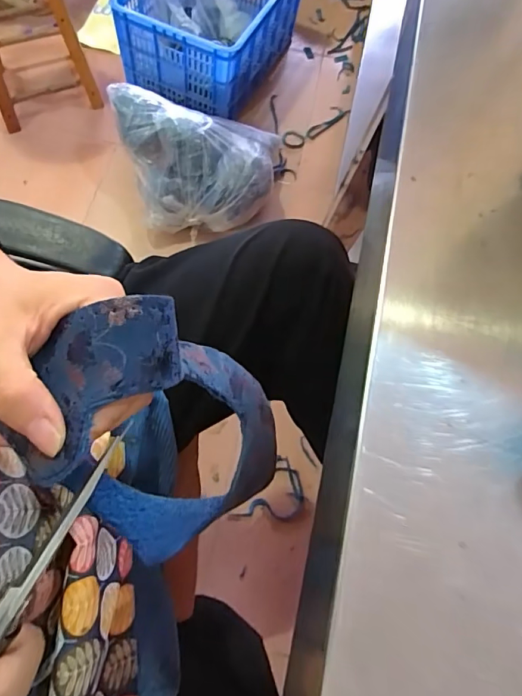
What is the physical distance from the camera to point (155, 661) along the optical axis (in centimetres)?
43.0

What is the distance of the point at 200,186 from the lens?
100.7 cm

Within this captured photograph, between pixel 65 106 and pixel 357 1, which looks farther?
pixel 357 1

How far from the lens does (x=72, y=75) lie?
4.100 ft

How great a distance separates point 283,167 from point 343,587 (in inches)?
47.04

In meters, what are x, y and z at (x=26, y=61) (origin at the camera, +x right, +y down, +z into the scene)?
(-0.736, -0.903, 1.234)

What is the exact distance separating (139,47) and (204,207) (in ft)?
1.680

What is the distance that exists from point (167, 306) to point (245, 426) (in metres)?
0.136

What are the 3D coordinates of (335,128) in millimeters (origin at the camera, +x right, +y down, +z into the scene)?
(209, -656, 1313)

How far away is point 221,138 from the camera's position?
0.984 m

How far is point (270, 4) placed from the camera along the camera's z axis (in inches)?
42.47

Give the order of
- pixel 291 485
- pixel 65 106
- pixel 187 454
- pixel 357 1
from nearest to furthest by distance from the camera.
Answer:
pixel 187 454
pixel 291 485
pixel 65 106
pixel 357 1

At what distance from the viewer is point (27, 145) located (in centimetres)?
121.9

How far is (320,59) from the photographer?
4.625 feet

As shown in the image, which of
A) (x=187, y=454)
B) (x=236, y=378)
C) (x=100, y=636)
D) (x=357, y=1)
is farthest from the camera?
(x=357, y=1)

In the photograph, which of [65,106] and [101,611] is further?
[65,106]

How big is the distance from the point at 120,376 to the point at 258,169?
96.2 centimetres

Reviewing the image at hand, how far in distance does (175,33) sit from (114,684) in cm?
119.7

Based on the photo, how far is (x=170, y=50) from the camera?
3.476 ft

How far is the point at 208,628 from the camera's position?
0.617 m

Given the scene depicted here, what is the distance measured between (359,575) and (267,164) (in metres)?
0.996

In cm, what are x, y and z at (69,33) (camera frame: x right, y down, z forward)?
(-49.7, -81.8, 102.4)

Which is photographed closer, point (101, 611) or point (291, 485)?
point (101, 611)
